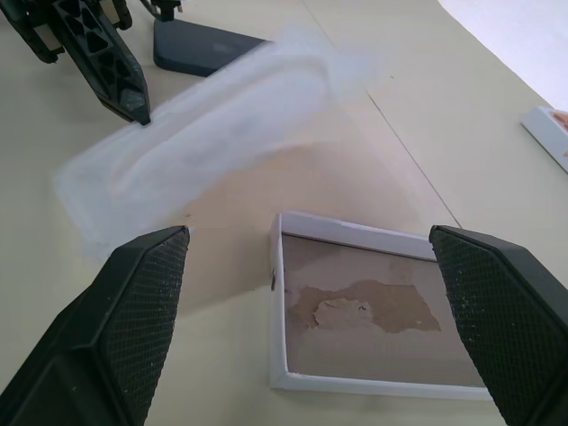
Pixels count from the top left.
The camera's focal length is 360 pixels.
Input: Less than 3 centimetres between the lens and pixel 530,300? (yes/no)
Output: no
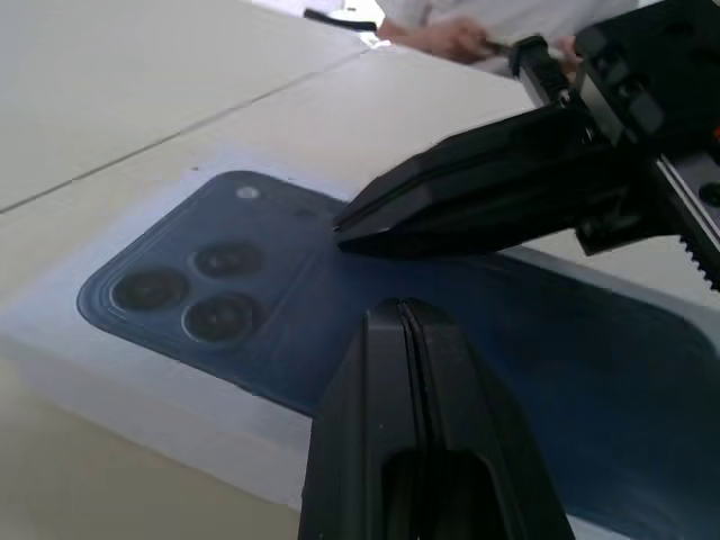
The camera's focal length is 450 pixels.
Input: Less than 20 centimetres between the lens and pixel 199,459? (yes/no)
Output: yes
